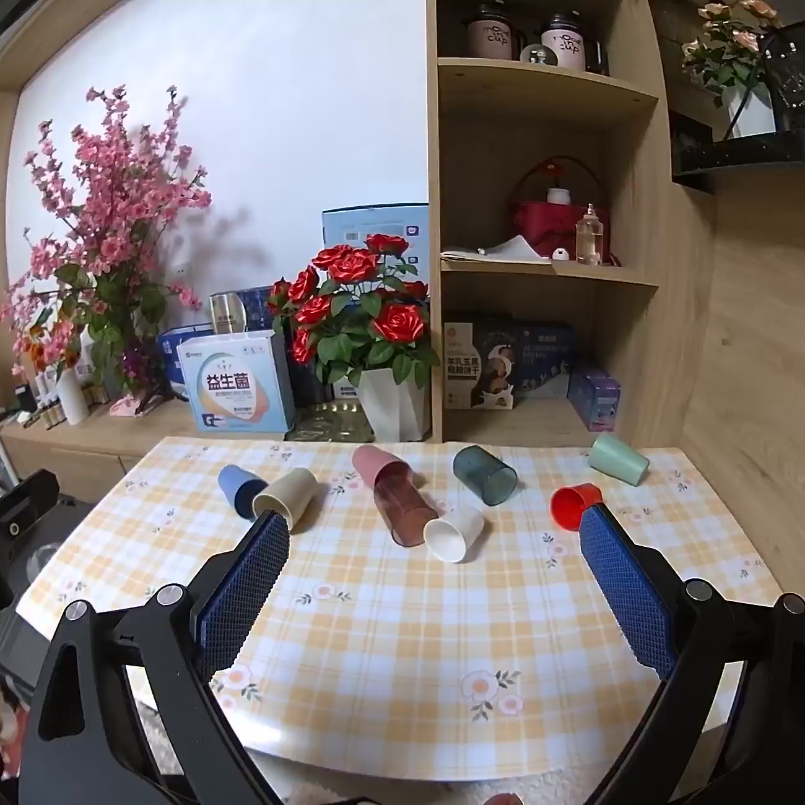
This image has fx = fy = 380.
(1) What is the depth value of the blue cup @ (239, 485)?
Solution: About 0.527m
(2) Find the true width of the white cup @ (449, 535).
Solution: About 0.058m
(3) Which is more close to camera, the white cup @ (449, 535) or the pink cup @ (373, 462)?
Solution: The white cup
(4) Estimate the true distance between the red cup @ (569, 501) and the pink cup @ (373, 462).
Solution: About 0.311m
